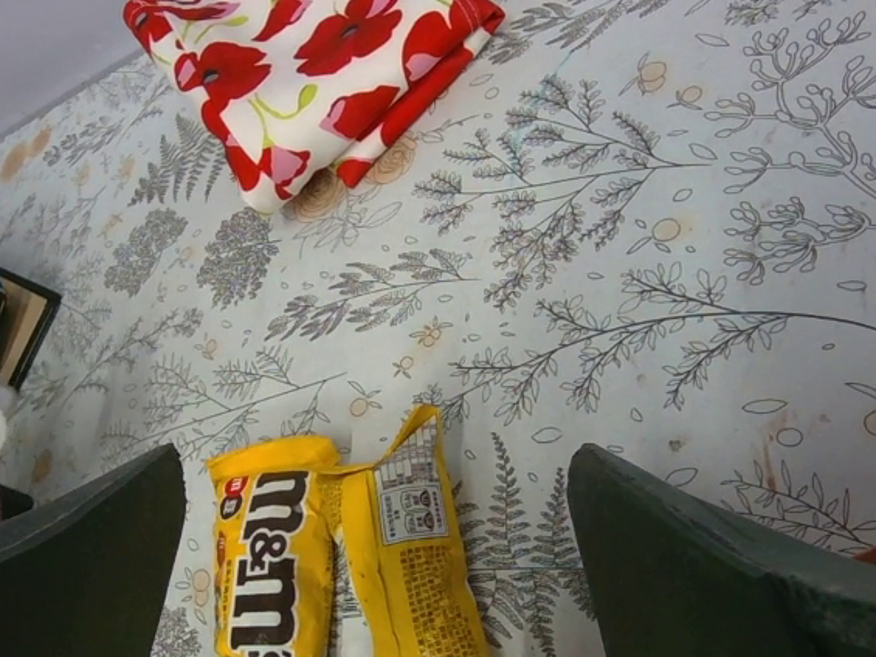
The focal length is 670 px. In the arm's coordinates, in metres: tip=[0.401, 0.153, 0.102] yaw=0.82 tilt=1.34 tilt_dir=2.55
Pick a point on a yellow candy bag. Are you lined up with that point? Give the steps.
Yellow candy bag: pixel (273, 536)
Going straight down, the gripper lands at: (539, 529)
Error right in the picture ≈ -0.096 m
Error up in the picture ≈ 0.003 m
Picture right, in the arm's axes = (cos(yaw), sin(yaw)) = (cos(0.82), sin(0.82)) = (0.682, 0.731)
Picture up, in the arm's axes = (-sin(yaw), cos(yaw)) = (-0.731, 0.682)
Move = error right × picture right + error up × picture up = -0.096 × (0.682, 0.731) + 0.003 × (-0.731, 0.682) = (-0.068, -0.068) m
New position = tip + move = (0.401, 0.153) + (-0.068, -0.068) = (0.333, 0.085) m
Distance to move = √((-0.068)² + (-0.068)²) = 0.096 m
Lined up (within 0.02 m)? 0.096 ≥ 0.02, so no
